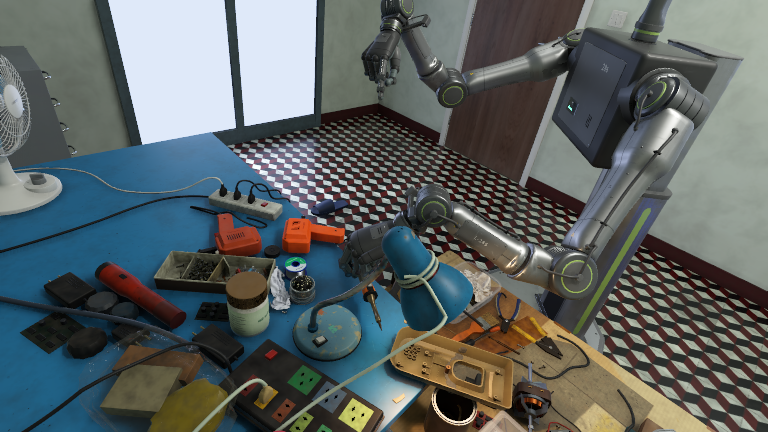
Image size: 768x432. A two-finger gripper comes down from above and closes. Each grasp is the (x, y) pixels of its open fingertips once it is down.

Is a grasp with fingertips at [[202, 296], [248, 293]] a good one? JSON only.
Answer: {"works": false, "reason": "finger_hits_object"}

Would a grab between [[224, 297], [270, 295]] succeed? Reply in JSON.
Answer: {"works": true}

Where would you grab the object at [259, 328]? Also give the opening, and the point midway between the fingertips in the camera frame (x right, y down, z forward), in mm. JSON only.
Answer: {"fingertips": [[223, 299], [270, 292]], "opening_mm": 90, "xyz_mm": [-272, 160, 796]}

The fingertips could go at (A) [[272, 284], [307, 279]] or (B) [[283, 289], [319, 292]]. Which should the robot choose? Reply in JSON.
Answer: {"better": "B", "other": "slips"}

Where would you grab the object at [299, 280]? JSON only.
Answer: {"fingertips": [[287, 290], [317, 289]]}

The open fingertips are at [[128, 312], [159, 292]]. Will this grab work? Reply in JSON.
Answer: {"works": true}

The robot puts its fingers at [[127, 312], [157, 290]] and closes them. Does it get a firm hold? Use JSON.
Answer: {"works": true}

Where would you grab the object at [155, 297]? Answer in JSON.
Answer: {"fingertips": [[124, 309], [157, 291]]}

